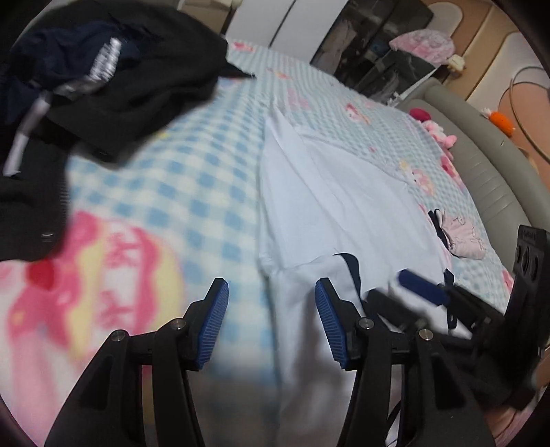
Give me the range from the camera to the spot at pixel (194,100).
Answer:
The spot at pixel (194,100) sits about 25.1 centimeters away.
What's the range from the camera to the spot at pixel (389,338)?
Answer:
Somewhere near 6.1 centimeters.
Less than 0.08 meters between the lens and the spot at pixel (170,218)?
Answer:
no
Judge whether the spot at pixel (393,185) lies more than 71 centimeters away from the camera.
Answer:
no
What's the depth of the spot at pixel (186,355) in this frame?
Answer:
I'd estimate 6.1 centimeters.
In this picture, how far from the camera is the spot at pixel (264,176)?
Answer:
I'd estimate 18.2 centimeters.
